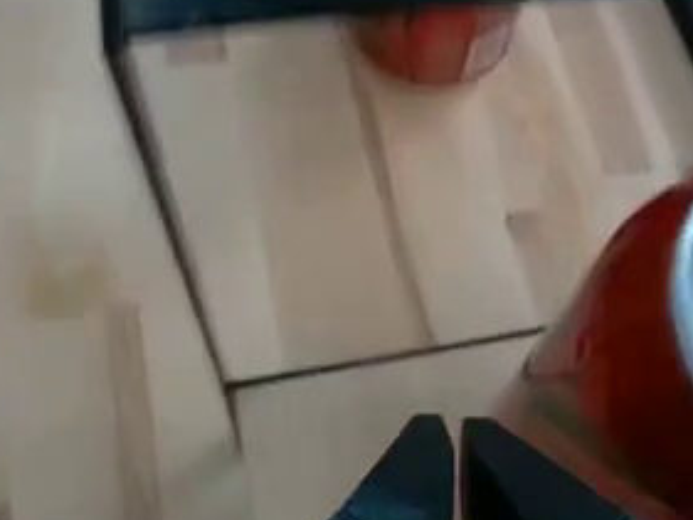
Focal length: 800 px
depth of pixel [178, 218]
Roughly is fine.
=> It's roughly 28 cm from the lens.
Could you estimate how far pixel [583, 176] is from the camera? Roughly is fine.
=> Roughly 30 cm from the viewpoint.
Please determine how far apart pixel [652, 65] and pixel [583, 176] are. Roughly is fine.
=> ~7 cm
Depth of pixel [489, 235] from the viewer? Roughly is fine.
=> Pixel [489, 235] sits about 29 cm away.
